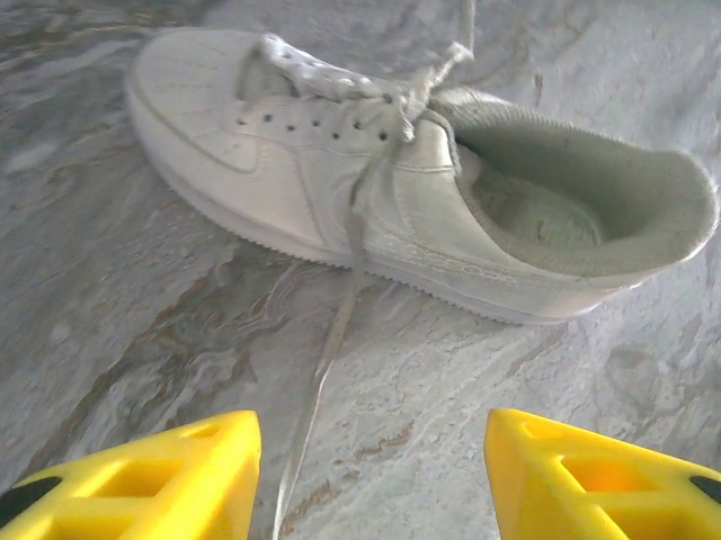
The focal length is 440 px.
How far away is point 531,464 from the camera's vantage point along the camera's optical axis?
69 millimetres

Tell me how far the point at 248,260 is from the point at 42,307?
0.12m

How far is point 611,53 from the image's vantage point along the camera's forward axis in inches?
11.34

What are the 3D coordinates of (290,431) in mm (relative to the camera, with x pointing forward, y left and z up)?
(240, 41, -87)

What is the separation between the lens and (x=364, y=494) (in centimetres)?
23.3

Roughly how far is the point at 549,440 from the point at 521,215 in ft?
0.58

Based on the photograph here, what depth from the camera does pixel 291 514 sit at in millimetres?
231

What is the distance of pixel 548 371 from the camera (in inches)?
9.69

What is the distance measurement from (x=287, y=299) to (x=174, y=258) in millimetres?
73

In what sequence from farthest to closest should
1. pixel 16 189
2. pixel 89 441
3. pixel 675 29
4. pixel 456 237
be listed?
pixel 675 29, pixel 16 189, pixel 89 441, pixel 456 237

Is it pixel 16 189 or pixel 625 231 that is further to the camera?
pixel 16 189

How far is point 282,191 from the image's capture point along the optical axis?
217mm

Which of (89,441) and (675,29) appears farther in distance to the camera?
(675,29)

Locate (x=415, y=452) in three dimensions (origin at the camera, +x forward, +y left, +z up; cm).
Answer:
(23.7, -2.6, -9.8)

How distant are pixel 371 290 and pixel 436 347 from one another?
0.05 meters

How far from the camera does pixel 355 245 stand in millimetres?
210

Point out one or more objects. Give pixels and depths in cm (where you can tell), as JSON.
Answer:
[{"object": "thin white lace", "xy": [325, 360]}, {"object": "sneaker", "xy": [383, 181], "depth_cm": 18.2}]

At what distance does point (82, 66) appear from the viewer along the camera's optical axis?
28.7cm
